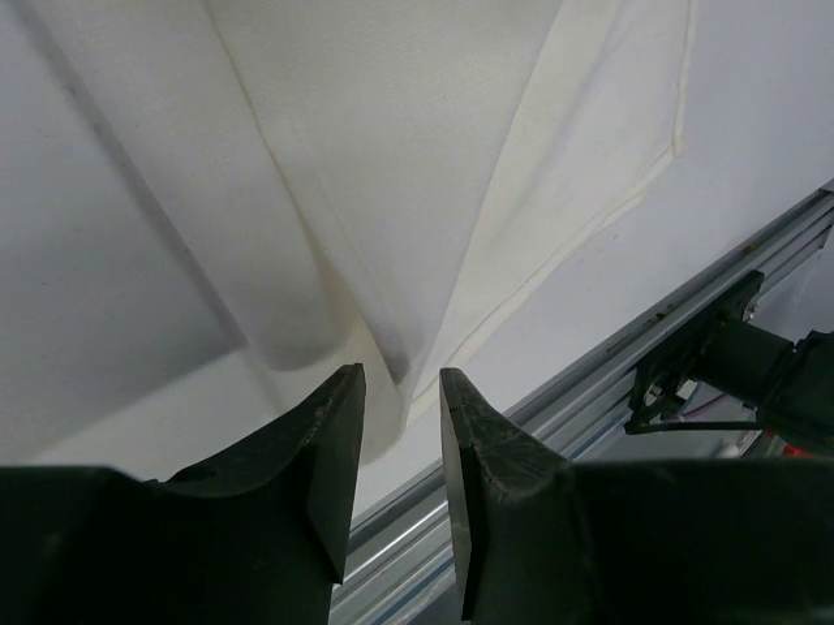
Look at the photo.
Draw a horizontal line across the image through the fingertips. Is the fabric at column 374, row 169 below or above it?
above
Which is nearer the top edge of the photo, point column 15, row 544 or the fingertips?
the fingertips
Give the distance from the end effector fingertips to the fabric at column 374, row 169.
6.5 cm
